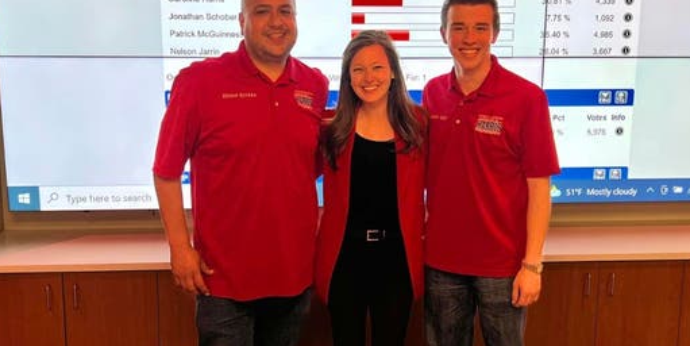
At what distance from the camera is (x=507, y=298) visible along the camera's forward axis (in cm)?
212

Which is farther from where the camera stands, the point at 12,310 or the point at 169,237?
the point at 12,310

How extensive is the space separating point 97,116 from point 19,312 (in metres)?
0.80

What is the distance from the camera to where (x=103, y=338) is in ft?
8.51

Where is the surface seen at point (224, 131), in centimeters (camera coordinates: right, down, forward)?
(-36, -12, 205)

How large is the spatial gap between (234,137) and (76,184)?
1.09 metres

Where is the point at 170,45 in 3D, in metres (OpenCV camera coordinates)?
(-0.70, -0.52, 2.73)

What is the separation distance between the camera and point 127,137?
278cm

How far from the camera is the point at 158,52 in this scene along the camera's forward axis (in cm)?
273

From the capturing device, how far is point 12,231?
115 inches

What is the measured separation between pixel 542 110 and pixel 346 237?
0.72 m

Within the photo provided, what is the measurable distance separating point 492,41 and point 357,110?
473 mm

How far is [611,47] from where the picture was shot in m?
2.83

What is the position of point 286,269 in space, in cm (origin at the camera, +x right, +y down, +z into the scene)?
(-18, 31, 215)

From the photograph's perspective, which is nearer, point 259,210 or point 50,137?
point 259,210

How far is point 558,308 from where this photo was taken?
267 cm

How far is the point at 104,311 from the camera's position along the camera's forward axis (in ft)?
8.46

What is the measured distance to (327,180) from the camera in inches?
83.6

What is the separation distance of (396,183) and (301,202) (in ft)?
1.02

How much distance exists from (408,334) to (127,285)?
3.58 ft

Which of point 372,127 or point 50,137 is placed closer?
point 372,127
